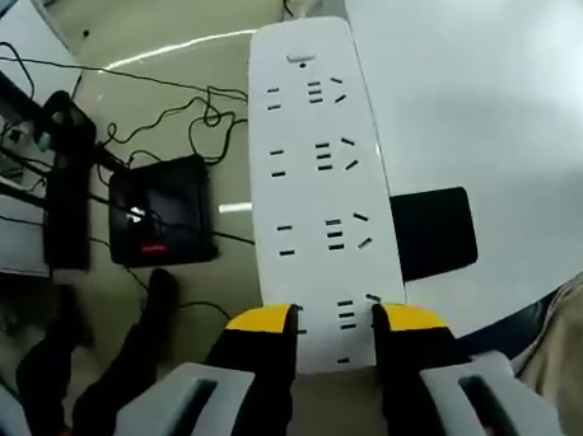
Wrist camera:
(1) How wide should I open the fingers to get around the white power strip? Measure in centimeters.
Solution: 7
